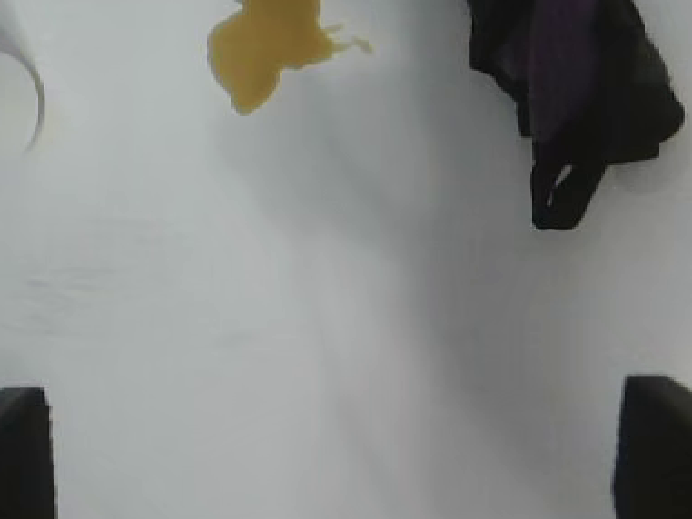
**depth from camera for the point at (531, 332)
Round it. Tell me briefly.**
In this image, the depth of the point at (531, 332) is roughly 31 cm.

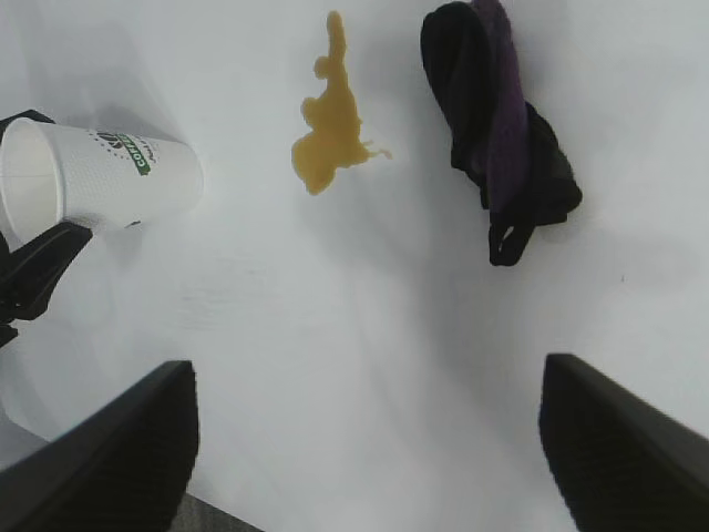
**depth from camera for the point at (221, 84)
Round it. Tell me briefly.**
In this image, the depth of the point at (221, 84) is roughly 40 cm.

